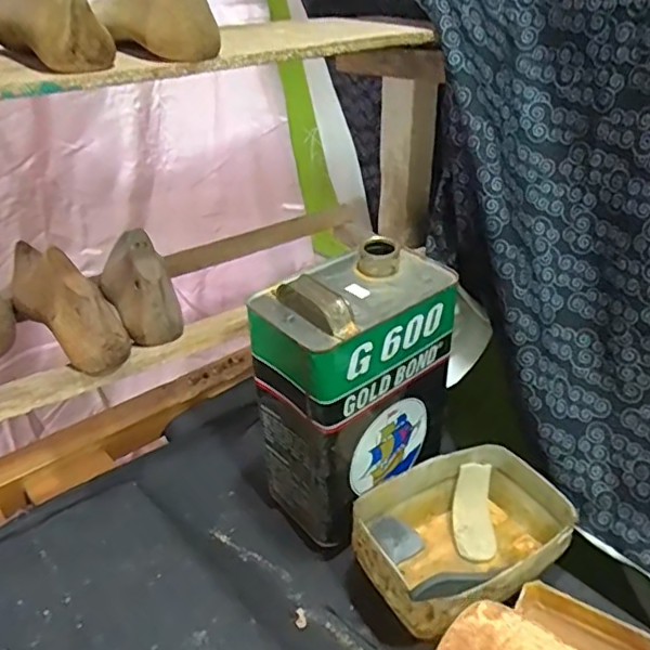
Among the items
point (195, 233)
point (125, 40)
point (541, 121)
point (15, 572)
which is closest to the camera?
point (125, 40)

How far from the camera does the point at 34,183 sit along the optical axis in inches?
37.47

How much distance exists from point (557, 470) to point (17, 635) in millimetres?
525

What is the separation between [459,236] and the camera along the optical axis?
68.9 cm

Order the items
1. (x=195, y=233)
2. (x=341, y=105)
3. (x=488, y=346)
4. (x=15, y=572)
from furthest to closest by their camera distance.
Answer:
(x=195, y=233) → (x=341, y=105) → (x=488, y=346) → (x=15, y=572)

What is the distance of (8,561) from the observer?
1.866 feet

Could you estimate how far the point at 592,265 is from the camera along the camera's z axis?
0.629 meters

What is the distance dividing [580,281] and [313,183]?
49.8 centimetres

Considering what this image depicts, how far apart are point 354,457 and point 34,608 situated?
30.3 centimetres

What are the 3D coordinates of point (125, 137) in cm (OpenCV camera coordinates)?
(-33.7, -31.7, 103.7)

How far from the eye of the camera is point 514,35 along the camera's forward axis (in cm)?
63.7

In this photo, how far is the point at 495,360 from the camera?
75.6 cm

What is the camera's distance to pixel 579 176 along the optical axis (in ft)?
2.046

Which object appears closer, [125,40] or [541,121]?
[125,40]

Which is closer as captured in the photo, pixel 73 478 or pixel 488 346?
pixel 73 478

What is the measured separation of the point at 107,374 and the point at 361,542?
0.855ft

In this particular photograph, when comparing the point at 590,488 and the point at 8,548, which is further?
the point at 590,488

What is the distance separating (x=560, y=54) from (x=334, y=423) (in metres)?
0.435

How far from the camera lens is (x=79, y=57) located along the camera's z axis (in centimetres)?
41.6

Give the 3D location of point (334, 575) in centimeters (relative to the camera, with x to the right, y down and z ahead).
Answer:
(0.9, 24.2, 59.2)

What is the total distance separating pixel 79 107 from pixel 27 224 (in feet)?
0.684

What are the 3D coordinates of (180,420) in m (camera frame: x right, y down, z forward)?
(-0.176, 0.117, 0.750)

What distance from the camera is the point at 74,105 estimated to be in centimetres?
97.9
